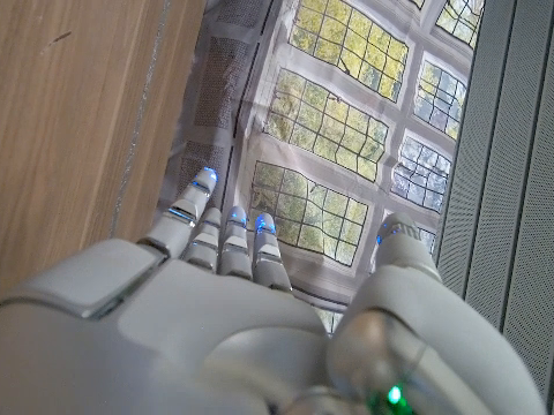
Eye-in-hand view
Relative to the camera, the surface at (x=384, y=190) sits at a depth of 761 millimetres.
Relative to the camera, the surface at (x=317, y=95) sits at a depth of 673 millimetres.
Relative to the camera, the surface at (x=438, y=100) sits at a depth of 824 millimetres.
Relative to the camera, the surface at (x=388, y=211) sits at a depth of 763 millimetres.
Relative to the camera, the surface at (x=234, y=69) sits at a depth of 632 millimetres.
Relative to the camera, the surface at (x=293, y=205) sits at a depth of 626 millimetres.
As the crow flies, the surface at (x=293, y=205) to the surface at (x=317, y=95) is 274 millimetres.
From the surface at (x=234, y=69) to the surface at (x=388, y=211) it is 550 millimetres.
